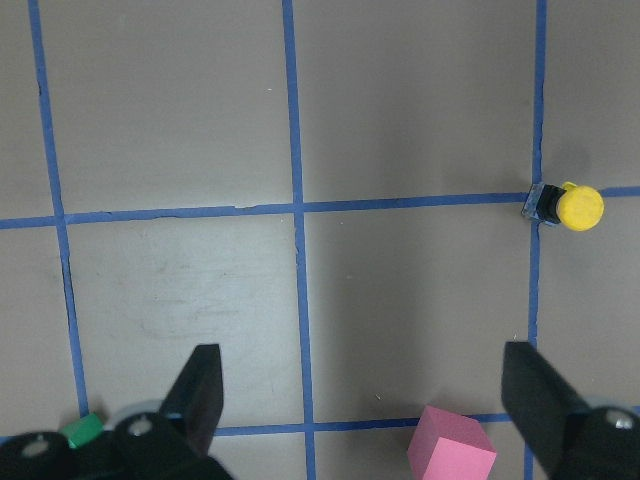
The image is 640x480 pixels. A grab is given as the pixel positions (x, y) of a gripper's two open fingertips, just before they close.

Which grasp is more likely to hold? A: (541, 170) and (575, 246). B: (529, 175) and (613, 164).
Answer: A

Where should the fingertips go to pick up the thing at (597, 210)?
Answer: [[556, 238], [572, 173]]

